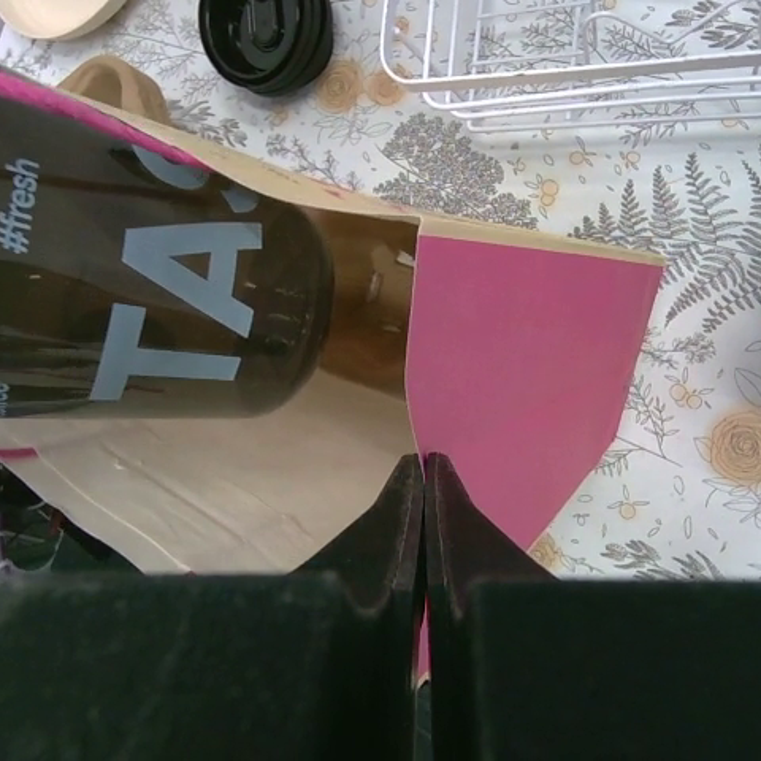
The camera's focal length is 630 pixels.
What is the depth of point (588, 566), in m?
0.38
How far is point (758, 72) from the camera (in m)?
0.35
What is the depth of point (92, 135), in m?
0.13
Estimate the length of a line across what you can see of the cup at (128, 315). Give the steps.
Real span ≈ 6.1 cm
Edge pixels: (128, 145), (128, 416)
Apparent span = 416 - 145 = 271 px
